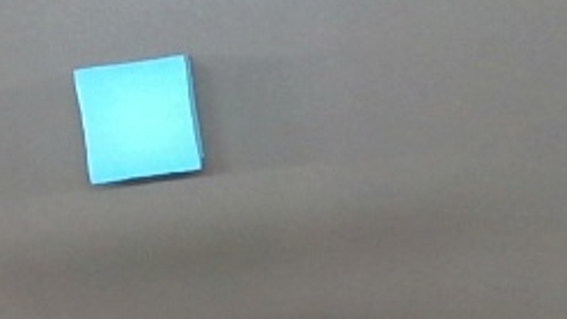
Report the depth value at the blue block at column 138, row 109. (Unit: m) 0.463 meters
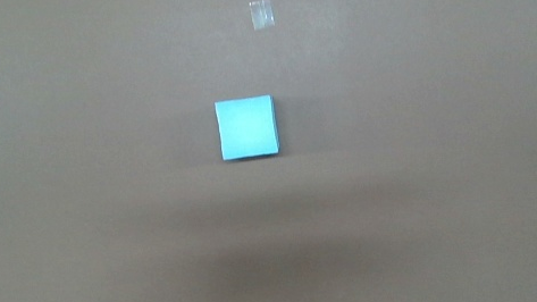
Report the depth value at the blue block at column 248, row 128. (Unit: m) 0.459 meters
